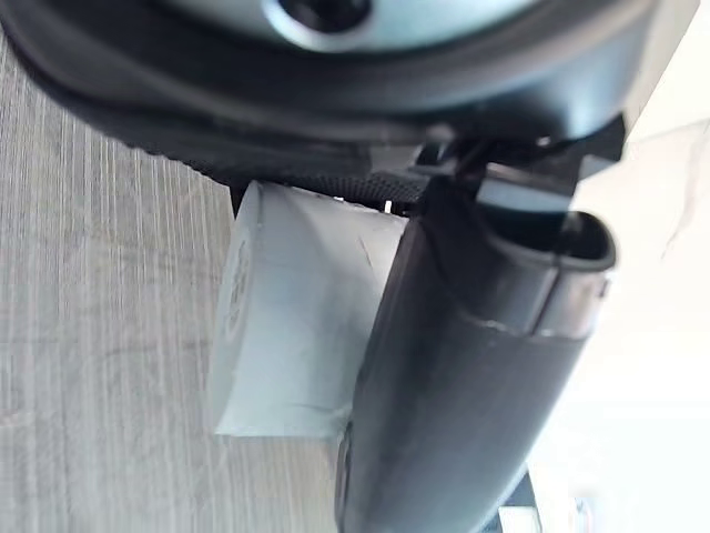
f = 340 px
Operator: Is it the spot at (367, 494) or the spot at (74, 80) that's closer to the camera?
Options: the spot at (74, 80) | the spot at (367, 494)
Robot: the spot at (74, 80)
Operator: Compute the norm of the vector from the spot at (219, 425) to the spot at (417, 151).
Options: 5 centimeters | 10 centimeters
Robot: 10 centimeters
Operator: Depth to the spot at (478, 183), please.
Options: 5 centimeters | 9 centimeters | 3 centimeters | 2 centimeters
Robot: 5 centimeters
Operator: What distance is there between the spot at (74, 80) and the spot at (414, 222)?
Options: 3 centimeters | 5 centimeters
Robot: 5 centimeters
Operator: What's the distance to the spot at (219, 425) from the camera position?
Options: 7 centimeters | 4 centimeters | 17 centimeters | 11 centimeters
Robot: 11 centimeters
